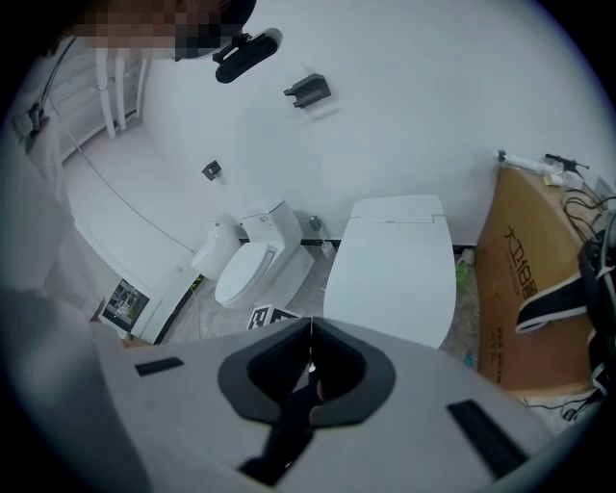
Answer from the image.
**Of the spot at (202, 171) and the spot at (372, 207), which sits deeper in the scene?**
The spot at (202, 171).

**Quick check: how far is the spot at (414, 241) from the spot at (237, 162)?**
1.286 m.

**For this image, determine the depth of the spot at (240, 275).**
0.806 m.

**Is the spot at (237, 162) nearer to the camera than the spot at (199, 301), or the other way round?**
The spot at (237, 162).

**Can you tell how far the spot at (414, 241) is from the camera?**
0.441 m.

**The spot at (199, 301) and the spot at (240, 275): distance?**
1.515 m.

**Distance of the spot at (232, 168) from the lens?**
1.077 m.

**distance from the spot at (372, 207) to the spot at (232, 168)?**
1.168 m.

